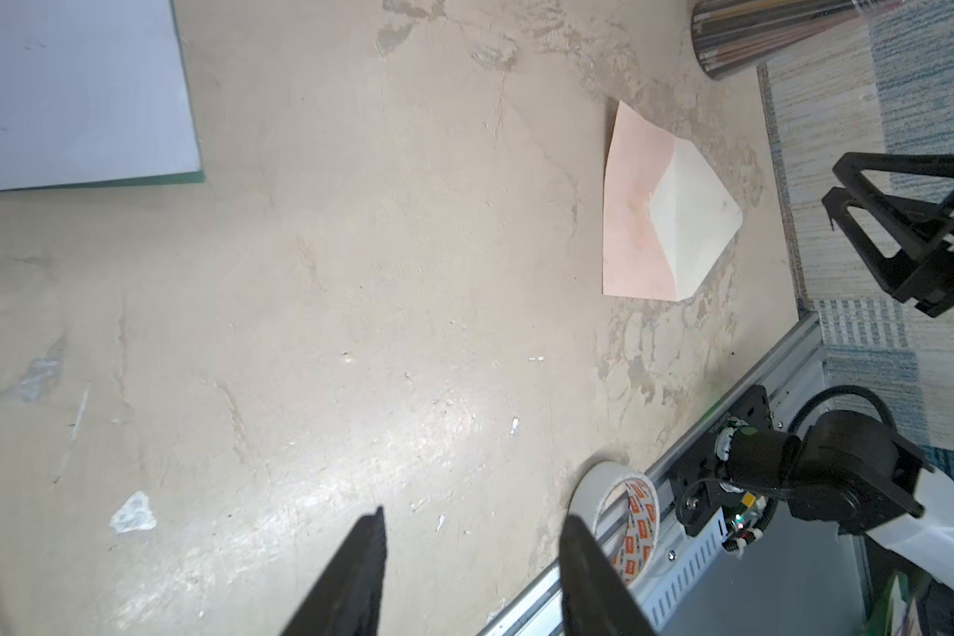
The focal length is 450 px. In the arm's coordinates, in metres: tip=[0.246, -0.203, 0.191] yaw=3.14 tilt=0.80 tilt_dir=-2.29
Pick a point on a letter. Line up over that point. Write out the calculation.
Letter: pixel (52, 40)
Where the gripper would land: (276, 417)
Gap right in the picture ≈ -0.097 m
Gap up in the picture ≈ 0.158 m
Picture right, in the arm's axes = (cos(yaw), sin(yaw)) = (cos(3.14), sin(3.14)) = (-1.000, 0.002)
Picture up, in the arm's axes = (-sin(yaw), cos(yaw)) = (-0.002, -1.000)
Move = gap right * picture right + gap up * picture up = -0.097 * (-1.000, 0.002) + 0.158 * (-0.002, -1.000) = (0.097, -0.158) m
Goal = tip + move = (0.246, -0.203) + (0.097, -0.158) = (0.343, -0.361) m
Length of the move = sqrt(0.097^2 + (-0.158)^2) = 0.185 m
Lined up to begin with (within 0.02 m)? 0.185 >= 0.02, so no
